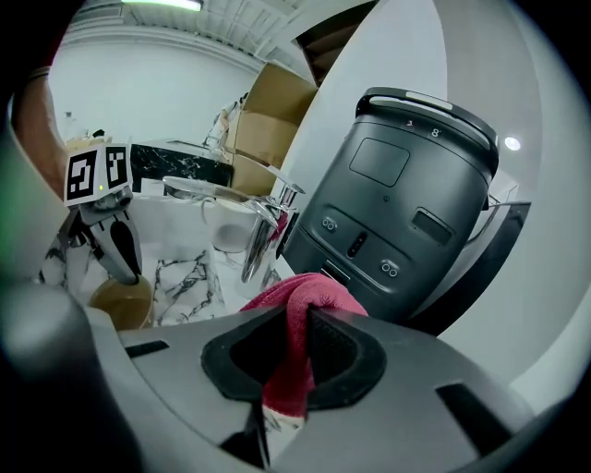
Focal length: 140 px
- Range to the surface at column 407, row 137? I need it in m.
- 0.285 meters.
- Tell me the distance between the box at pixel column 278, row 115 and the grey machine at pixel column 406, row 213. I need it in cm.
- 77.7 centimeters.
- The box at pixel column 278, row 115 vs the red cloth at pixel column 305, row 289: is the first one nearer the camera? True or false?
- False.
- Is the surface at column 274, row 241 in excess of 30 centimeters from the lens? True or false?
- False.
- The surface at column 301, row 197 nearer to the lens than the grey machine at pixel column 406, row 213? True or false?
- False.
